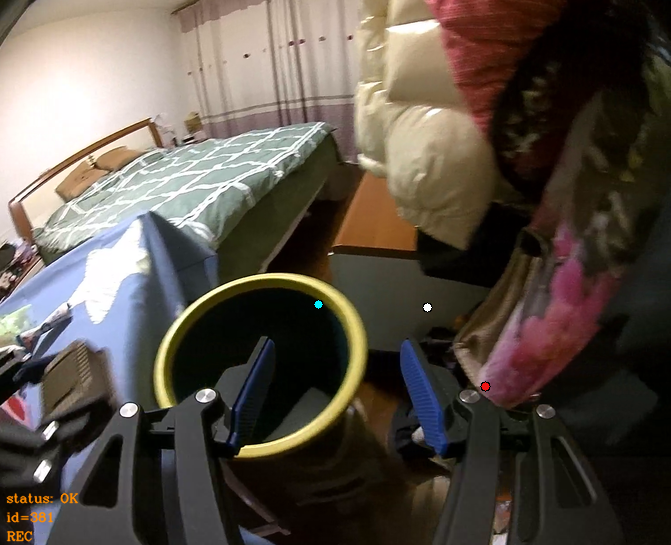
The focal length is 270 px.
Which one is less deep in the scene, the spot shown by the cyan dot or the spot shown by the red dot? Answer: the spot shown by the red dot
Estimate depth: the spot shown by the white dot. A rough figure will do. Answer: approx. 66cm
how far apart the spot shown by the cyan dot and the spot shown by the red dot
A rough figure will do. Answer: approx. 21cm
